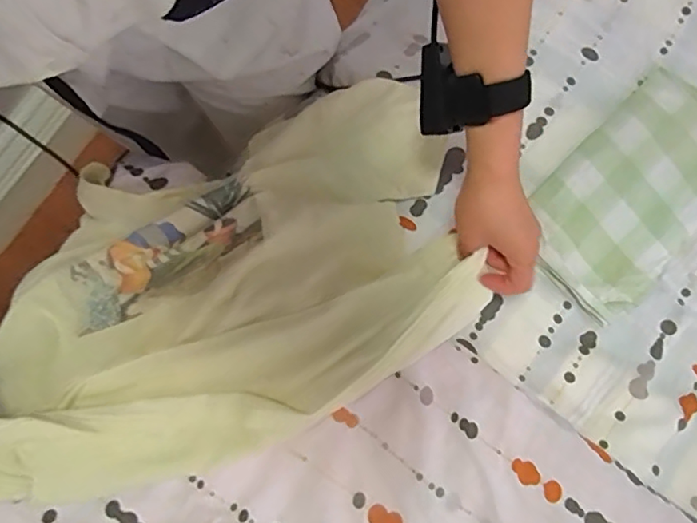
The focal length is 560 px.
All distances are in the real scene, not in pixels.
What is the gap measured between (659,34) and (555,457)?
1.521 ft

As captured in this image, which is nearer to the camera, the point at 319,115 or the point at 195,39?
the point at 195,39

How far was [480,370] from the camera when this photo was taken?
48.8cm

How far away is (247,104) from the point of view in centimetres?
61.9

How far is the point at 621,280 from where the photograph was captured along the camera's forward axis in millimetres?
507

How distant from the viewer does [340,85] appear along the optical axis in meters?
0.61

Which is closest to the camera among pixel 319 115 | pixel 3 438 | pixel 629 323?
pixel 3 438

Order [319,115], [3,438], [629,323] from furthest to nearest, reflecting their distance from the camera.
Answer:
[319,115] > [629,323] > [3,438]

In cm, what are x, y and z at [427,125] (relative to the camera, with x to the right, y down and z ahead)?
(6.5, -11.0, 44.6)

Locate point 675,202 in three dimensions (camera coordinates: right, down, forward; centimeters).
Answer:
(32.6, -5.9, 52.1)

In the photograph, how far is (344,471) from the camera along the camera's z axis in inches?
18.84

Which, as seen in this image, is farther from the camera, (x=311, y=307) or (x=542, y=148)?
(x=542, y=148)

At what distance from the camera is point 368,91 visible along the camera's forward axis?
0.59 metres

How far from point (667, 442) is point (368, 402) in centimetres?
28.0

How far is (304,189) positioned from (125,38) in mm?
195

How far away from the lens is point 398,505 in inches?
18.05

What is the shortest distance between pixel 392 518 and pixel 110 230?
353 millimetres

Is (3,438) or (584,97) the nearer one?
(3,438)

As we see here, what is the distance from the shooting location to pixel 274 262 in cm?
50.6

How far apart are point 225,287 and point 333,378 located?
0.13m

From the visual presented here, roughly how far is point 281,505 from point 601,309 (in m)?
0.34

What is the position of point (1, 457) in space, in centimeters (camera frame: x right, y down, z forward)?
(-26.8, 15.3, 47.6)

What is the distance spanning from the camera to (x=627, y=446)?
0.49 m
